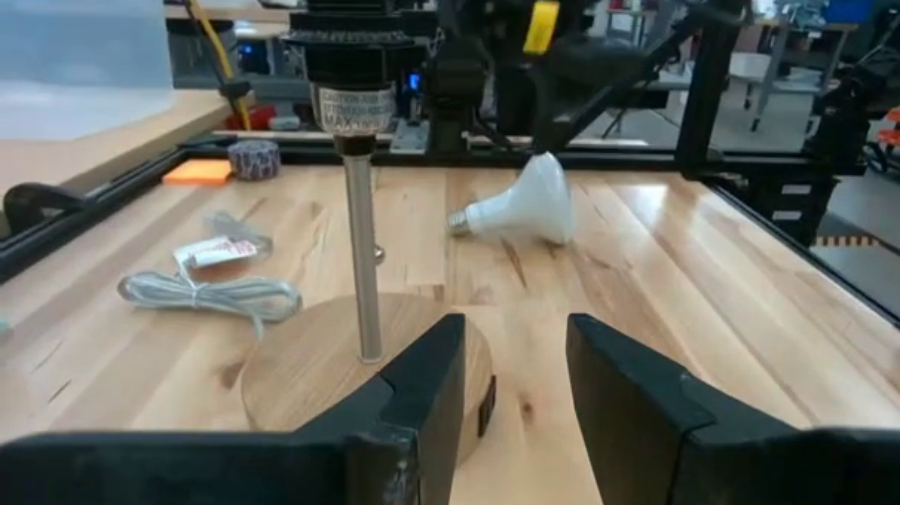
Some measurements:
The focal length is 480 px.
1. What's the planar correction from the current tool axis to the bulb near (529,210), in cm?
Right by 3.7 centimetres and down by 6.8 centimetres
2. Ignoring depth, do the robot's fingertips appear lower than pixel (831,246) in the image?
Yes
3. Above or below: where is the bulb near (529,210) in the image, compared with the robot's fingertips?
Above
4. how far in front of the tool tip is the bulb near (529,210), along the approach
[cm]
36.0 centimetres
